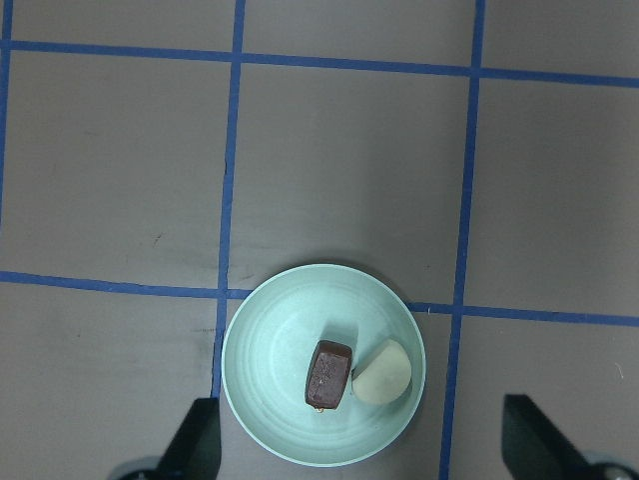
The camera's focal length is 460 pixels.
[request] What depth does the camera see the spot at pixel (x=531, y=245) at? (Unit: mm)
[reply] That's 470 mm.
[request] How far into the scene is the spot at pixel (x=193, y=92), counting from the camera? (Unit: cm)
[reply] 47.5 cm from the camera.
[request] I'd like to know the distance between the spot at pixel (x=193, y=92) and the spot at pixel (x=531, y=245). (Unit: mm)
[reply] It comes to 380 mm.
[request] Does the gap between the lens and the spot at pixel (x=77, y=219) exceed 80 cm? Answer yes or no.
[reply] No
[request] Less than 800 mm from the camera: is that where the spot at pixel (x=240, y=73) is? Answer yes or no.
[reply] Yes
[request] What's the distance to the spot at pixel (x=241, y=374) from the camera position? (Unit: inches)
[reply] 18.4 in.
